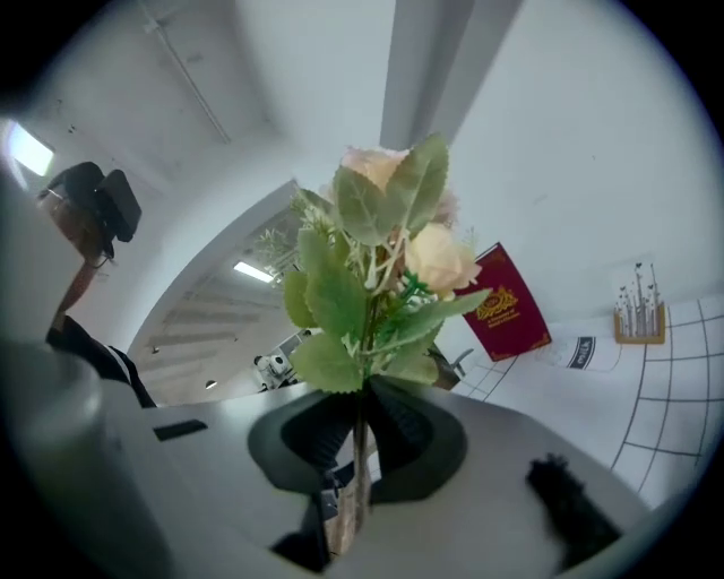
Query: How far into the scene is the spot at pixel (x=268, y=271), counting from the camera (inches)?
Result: 116.5 in.
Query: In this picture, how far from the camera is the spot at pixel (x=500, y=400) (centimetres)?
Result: 27.8 cm.
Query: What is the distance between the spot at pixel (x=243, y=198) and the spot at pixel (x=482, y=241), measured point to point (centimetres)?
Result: 148.8 cm.
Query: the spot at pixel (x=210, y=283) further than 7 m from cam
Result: No.
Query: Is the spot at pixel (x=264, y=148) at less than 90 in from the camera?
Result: Yes.
